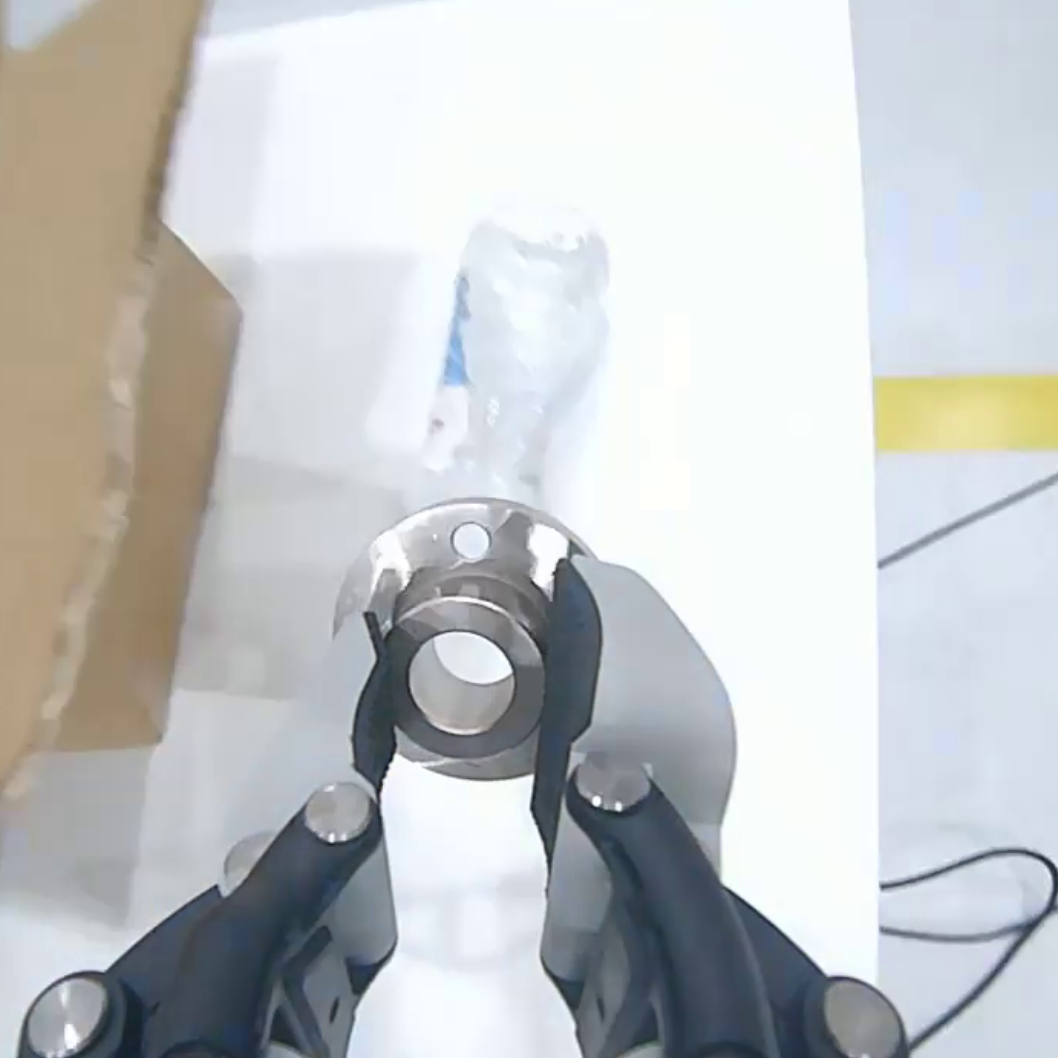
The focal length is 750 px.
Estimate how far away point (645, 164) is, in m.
0.369
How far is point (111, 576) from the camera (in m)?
0.312
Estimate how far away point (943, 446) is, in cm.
86.1
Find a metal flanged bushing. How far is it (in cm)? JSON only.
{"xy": [460, 581], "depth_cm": 12.6}
